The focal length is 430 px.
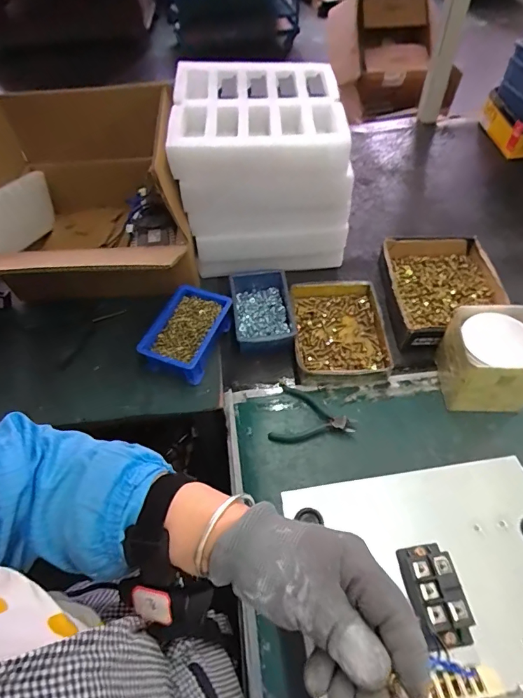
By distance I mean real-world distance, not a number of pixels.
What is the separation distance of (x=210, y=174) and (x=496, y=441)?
0.540m

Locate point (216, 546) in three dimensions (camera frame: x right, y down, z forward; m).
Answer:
(-0.030, 0.133, 0.292)

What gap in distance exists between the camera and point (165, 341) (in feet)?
2.189

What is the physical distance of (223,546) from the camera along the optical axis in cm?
28.6

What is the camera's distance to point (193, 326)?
67.9cm

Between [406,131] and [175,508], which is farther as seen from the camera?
[406,131]

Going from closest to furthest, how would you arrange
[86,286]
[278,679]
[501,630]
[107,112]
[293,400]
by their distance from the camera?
[501,630], [278,679], [293,400], [86,286], [107,112]

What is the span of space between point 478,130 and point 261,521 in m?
1.151

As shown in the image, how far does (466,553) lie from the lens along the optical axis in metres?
0.410

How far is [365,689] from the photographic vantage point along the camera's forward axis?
0.779 ft

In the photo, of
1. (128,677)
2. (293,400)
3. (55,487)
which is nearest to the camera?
(128,677)

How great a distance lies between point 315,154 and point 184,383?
1.233 ft

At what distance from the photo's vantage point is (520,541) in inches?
16.20

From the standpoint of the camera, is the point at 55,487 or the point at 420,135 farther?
the point at 420,135

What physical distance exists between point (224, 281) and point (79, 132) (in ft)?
1.379

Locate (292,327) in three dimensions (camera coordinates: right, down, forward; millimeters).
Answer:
(50, -34, 683)

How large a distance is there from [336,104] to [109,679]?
739mm

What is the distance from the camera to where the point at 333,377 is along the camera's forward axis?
25.63 inches

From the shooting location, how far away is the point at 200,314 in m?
0.693

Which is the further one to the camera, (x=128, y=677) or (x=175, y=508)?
(x=175, y=508)

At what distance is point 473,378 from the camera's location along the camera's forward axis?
0.560 m

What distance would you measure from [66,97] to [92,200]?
0.835 ft

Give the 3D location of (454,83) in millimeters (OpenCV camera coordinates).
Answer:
(723, -995, 1619)
